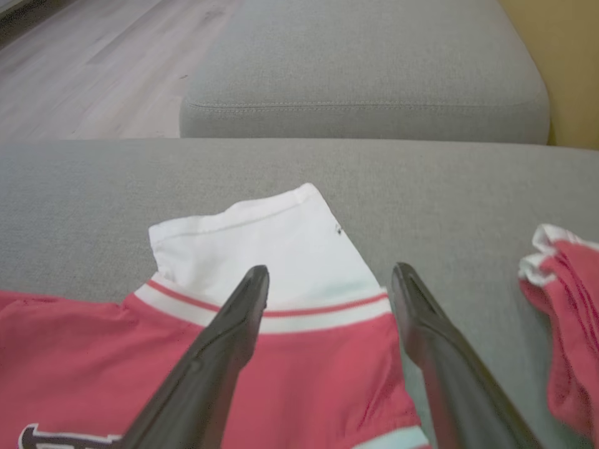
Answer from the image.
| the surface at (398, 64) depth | 43.0 centimetres. |
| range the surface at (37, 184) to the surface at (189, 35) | 154.5 centimetres. |
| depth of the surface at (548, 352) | 15.5 centimetres. |
